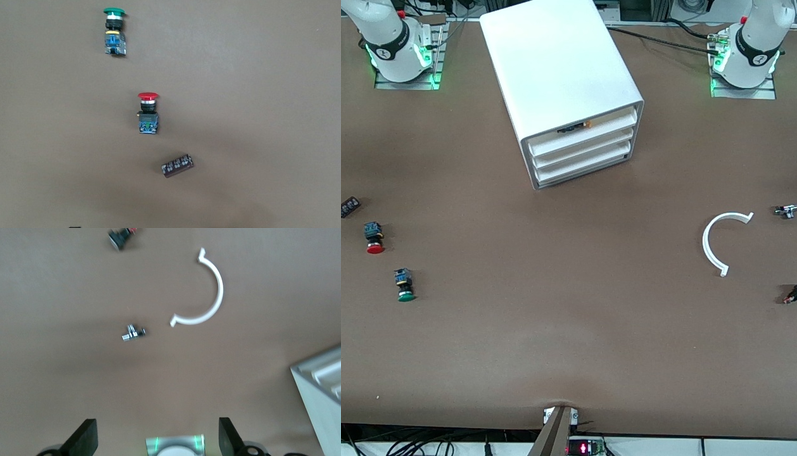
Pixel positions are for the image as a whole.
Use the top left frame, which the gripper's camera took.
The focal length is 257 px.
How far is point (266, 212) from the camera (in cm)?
56.4
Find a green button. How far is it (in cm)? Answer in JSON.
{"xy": [114, 31], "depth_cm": 45.3}
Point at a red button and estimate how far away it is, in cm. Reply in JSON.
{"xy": [148, 112], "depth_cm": 50.1}
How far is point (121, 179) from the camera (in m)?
0.565
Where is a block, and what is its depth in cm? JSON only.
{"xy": [178, 165], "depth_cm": 52.6}
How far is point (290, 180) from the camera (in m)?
0.542
